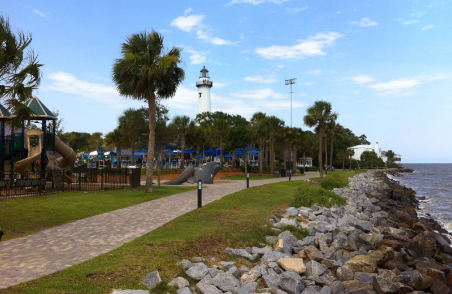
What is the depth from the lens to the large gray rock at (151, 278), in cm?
559.4
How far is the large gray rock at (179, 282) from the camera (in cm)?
565.6
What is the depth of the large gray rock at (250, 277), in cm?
653.1
